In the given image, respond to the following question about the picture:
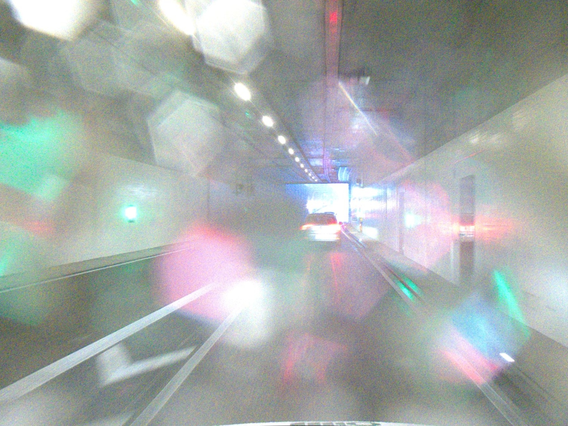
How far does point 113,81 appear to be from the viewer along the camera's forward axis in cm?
1652

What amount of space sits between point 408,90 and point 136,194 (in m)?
9.85

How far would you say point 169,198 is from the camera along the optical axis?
24.0 meters

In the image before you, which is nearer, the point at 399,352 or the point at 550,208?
the point at 399,352

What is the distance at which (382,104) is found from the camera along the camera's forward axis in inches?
778

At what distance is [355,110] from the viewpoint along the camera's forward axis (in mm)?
20393

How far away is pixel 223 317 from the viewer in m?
8.26

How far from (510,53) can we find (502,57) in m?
0.39

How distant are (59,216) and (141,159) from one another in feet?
20.2

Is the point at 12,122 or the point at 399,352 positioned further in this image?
the point at 12,122

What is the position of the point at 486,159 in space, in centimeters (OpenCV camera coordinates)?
(358, -89, 1000)

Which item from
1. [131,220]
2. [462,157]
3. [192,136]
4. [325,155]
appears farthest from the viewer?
[325,155]

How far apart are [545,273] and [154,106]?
15.8m

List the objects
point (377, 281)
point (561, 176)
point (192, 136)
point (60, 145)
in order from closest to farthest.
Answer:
1. point (561, 176)
2. point (377, 281)
3. point (60, 145)
4. point (192, 136)

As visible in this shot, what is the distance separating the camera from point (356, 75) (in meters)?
15.4

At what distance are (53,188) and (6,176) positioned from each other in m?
1.94

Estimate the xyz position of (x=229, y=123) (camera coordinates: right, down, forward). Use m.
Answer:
(-2.33, -3.62, 24.43)

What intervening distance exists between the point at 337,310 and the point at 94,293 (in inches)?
174

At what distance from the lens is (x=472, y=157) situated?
433 inches

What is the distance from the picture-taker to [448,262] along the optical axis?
43.5ft

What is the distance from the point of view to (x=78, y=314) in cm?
809

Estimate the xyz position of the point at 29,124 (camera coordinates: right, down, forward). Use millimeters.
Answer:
(-5872, -1952, 13451)

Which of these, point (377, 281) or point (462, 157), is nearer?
point (462, 157)
